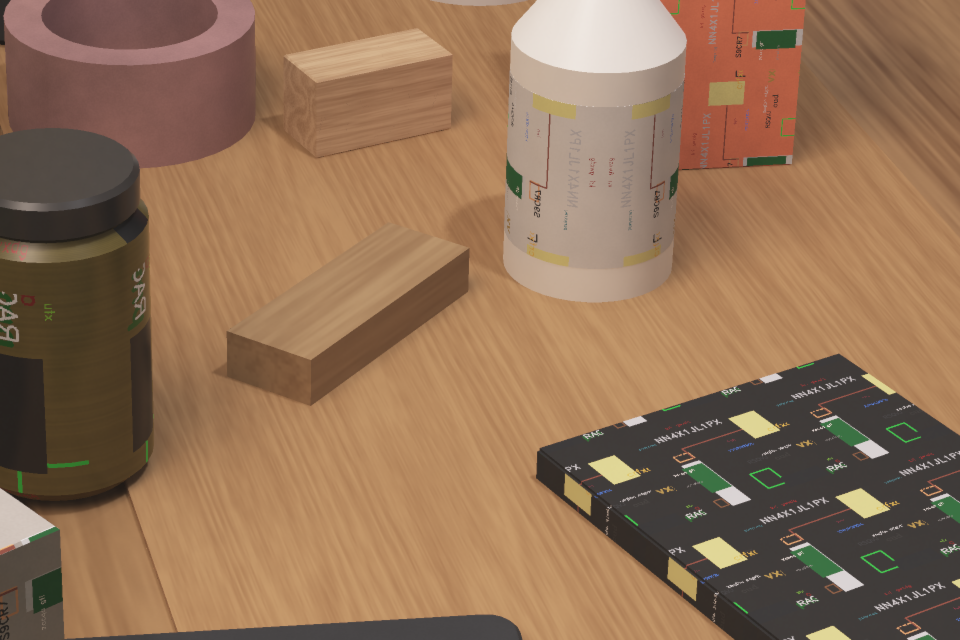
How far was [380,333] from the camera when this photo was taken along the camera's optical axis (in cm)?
121.3

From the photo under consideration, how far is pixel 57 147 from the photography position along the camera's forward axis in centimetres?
110.0

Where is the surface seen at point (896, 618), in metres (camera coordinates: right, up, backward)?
(0.137, -0.098, -1.049)

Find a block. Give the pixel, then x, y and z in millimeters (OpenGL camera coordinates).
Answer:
(367, 92), at (-48, 97, -1364)

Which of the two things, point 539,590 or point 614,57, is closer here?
point 539,590

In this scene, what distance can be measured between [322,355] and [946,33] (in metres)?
0.457

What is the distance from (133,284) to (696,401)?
217 mm

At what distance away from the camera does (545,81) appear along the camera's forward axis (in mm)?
1222

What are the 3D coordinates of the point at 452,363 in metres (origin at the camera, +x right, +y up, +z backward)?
(-0.010, -0.017, -1.215)

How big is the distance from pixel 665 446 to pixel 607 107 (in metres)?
0.150

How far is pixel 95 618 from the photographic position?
3.485 feet

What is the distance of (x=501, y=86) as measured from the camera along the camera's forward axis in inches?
56.58

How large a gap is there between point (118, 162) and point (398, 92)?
0.978 ft

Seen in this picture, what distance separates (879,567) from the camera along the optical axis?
3.529 feet

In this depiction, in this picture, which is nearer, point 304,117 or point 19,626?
point 19,626

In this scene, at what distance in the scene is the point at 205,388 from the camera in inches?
46.95

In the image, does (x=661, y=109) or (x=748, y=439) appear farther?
(x=661, y=109)

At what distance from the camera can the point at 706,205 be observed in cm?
133.8
